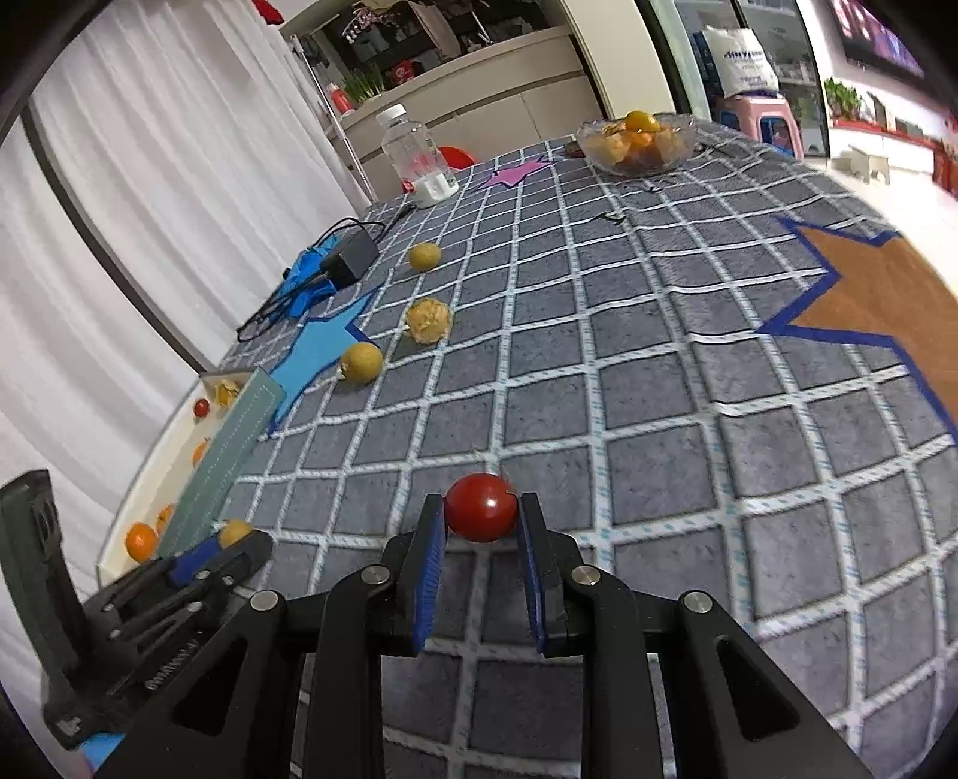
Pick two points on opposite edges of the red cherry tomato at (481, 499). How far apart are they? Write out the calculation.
Physical span ≈ 2.2 cm
Opposite edges: (481, 473), (481, 542)
Apparent span = 542 − 473 = 69 px
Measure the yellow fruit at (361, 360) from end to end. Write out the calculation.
Physical span ≈ 2.6 cm
Opposite edges: (361, 341), (361, 383)
Apparent span = 383 − 341 = 42 px
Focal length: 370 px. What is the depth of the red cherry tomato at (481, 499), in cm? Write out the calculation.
Depth = focal length × physical span / apparent span = 370 × 2.2 / 69 = 11.8 cm
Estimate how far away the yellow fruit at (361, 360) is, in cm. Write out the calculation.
Depth = focal length × physical span / apparent span = 370 × 2.6 / 42 = 22.9 cm
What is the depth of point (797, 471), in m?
0.091
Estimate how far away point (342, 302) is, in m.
0.350
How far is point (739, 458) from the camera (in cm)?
10.5
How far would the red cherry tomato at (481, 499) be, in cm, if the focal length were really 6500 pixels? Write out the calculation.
Depth = focal length × physical span / apparent span = 6500 × 2.2 / 69 = 207.2 cm
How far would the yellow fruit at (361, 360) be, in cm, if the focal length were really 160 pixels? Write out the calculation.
Depth = focal length × physical span / apparent span = 160 × 2.6 / 42 = 9.9 cm
